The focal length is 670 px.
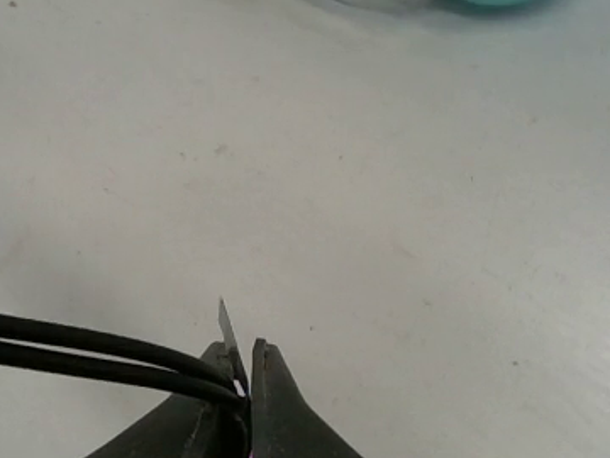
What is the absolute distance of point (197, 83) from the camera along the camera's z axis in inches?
13.54

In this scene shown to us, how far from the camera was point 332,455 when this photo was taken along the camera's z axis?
84 mm

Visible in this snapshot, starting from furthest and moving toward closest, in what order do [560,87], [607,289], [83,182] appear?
1. [83,182]
2. [560,87]
3. [607,289]

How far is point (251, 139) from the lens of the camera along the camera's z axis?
1.039 feet

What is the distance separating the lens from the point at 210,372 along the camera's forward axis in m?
0.120

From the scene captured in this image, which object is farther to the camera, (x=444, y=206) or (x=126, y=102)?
(x=126, y=102)

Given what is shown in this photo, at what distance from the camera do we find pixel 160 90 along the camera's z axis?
34.7cm

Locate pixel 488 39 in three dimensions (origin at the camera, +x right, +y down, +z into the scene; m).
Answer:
(0.085, -0.087, 0.321)

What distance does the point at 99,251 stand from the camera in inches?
11.75

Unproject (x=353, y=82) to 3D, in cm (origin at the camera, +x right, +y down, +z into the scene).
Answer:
(2.2, -6.9, 32.4)

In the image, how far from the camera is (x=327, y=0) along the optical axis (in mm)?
358

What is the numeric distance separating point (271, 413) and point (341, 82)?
0.246 metres

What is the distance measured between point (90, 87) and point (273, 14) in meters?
0.105

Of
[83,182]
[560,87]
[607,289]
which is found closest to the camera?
[607,289]

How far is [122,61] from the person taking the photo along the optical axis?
1.196ft

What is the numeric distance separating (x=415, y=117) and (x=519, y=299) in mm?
98

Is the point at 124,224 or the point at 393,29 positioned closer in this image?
the point at 124,224

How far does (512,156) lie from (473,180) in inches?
0.77

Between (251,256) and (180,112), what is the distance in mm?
97

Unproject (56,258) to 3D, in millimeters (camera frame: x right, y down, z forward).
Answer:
(-115, 14, 301)

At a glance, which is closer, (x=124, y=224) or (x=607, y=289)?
(x=607, y=289)

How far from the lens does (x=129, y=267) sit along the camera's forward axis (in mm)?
290

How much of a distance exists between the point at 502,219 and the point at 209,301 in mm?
123
